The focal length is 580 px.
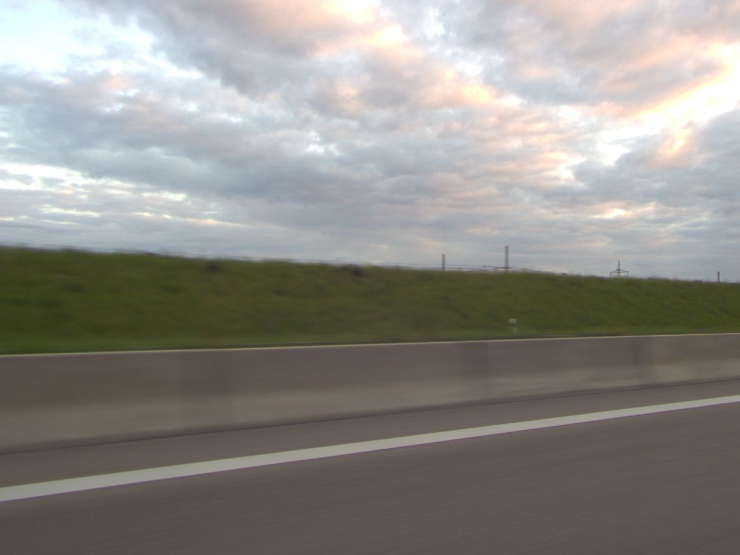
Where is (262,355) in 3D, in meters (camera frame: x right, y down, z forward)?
(-1.17, 0.83, 6.44)

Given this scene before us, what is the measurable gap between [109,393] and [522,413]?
4560 mm

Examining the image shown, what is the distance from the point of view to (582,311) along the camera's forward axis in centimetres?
3919

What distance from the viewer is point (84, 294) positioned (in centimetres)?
2678

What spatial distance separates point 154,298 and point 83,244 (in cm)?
547

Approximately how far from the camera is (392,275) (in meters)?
36.4

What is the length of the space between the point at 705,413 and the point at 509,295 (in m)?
31.8

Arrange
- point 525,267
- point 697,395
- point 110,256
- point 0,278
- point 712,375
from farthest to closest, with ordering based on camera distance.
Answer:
1. point 525,267
2. point 110,256
3. point 0,278
4. point 712,375
5. point 697,395

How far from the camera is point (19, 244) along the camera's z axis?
95.0ft

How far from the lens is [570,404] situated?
7.60 meters

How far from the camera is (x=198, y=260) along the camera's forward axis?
31647 millimetres

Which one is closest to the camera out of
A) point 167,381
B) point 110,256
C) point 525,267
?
point 167,381

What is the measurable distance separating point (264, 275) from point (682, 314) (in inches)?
1285

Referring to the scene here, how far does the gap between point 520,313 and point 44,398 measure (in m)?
33.4

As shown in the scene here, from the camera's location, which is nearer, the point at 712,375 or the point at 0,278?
the point at 712,375

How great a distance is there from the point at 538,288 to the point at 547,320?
14.7ft

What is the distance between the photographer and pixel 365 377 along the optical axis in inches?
276

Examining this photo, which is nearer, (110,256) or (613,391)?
(613,391)

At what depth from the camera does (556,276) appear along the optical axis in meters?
43.3

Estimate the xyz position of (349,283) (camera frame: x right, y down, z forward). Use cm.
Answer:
(-116, 32, 3429)

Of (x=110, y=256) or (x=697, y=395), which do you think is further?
(x=110, y=256)

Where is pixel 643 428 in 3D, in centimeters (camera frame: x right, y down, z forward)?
(307, 163, 625)

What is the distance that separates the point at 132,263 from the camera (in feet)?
97.6
